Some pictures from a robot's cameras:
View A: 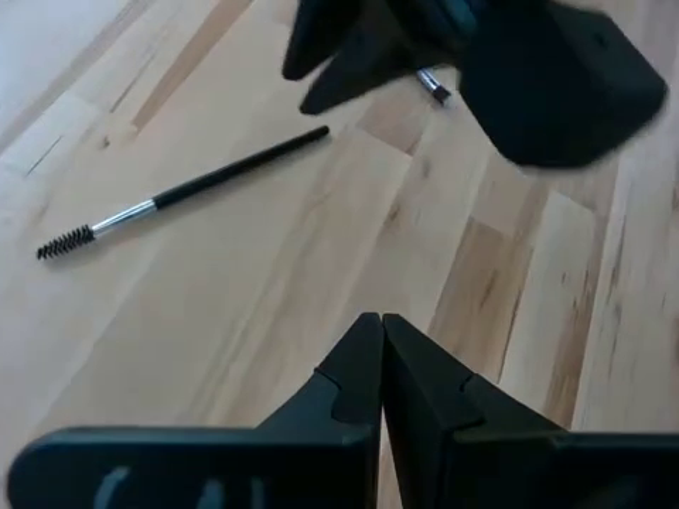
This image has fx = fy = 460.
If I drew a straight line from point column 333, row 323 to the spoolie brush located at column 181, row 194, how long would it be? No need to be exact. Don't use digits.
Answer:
ten centimetres
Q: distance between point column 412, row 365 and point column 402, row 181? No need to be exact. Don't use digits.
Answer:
twenty centimetres
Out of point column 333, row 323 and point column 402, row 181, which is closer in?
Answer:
point column 333, row 323
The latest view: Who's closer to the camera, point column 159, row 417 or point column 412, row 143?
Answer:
point column 159, row 417
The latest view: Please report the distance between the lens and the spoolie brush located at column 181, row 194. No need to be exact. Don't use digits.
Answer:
twenty-three centimetres
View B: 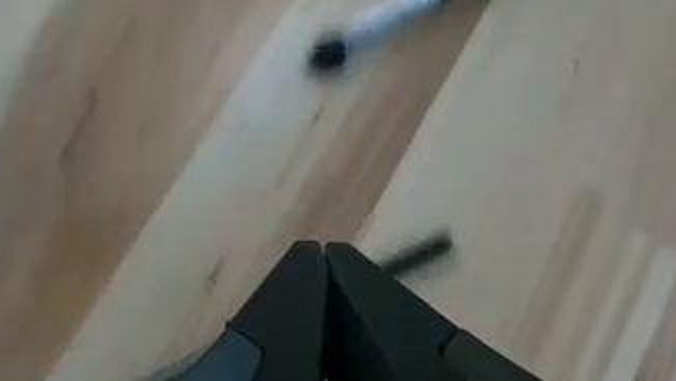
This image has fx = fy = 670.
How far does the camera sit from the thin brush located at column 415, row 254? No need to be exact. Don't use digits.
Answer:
seventeen centimetres
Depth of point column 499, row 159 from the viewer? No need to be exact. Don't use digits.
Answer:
eighteen centimetres
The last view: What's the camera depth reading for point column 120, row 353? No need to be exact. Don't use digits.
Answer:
fourteen centimetres
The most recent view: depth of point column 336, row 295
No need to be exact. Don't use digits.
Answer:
nine centimetres
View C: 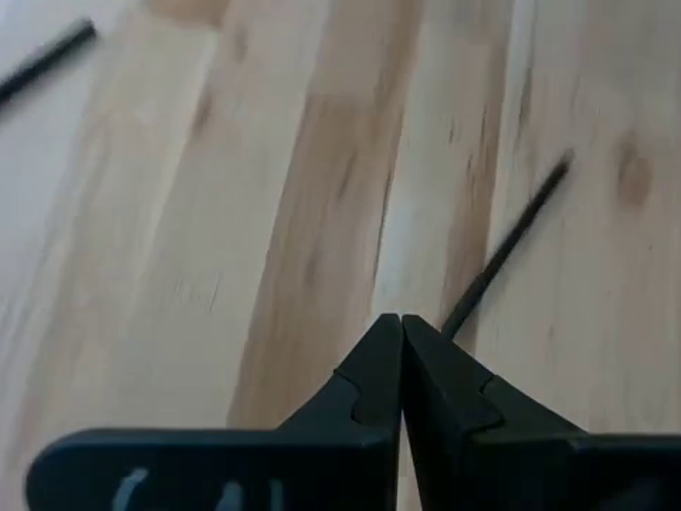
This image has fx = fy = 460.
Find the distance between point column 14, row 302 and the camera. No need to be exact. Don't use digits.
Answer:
seventeen centimetres
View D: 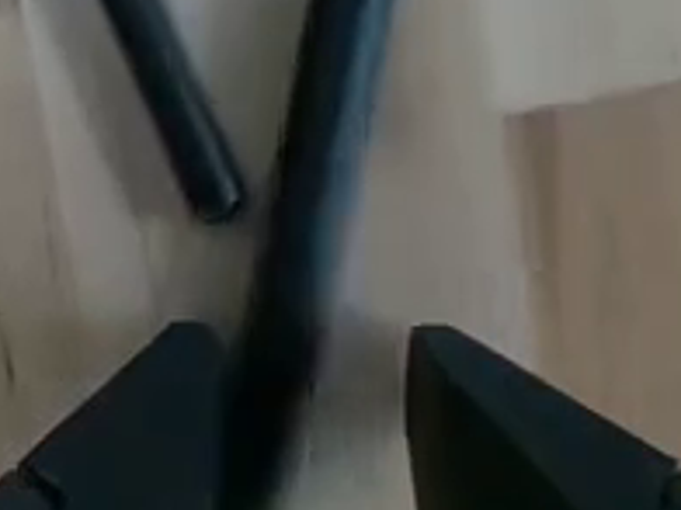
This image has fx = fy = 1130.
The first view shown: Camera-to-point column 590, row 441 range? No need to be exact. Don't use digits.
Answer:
three centimetres
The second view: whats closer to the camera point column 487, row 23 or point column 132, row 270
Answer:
point column 132, row 270
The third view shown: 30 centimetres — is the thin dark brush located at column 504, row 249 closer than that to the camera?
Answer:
yes
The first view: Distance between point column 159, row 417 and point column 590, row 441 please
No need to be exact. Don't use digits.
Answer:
nineteen centimetres
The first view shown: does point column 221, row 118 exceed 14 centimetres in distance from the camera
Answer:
yes
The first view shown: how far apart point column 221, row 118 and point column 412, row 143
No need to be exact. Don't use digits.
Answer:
eleven centimetres
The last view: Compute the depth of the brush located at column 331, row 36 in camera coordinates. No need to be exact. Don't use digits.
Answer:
ten centimetres
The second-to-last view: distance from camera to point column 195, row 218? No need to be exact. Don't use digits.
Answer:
nineteen centimetres
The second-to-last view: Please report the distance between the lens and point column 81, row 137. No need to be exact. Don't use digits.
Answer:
nineteen centimetres
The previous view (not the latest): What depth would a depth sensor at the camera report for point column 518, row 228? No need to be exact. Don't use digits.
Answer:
nineteen centimetres
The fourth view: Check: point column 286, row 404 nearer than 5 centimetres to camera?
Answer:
no
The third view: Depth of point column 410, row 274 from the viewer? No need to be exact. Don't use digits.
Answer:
nineteen centimetres
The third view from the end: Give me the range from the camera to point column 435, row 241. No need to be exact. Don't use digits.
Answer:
seventeen centimetres
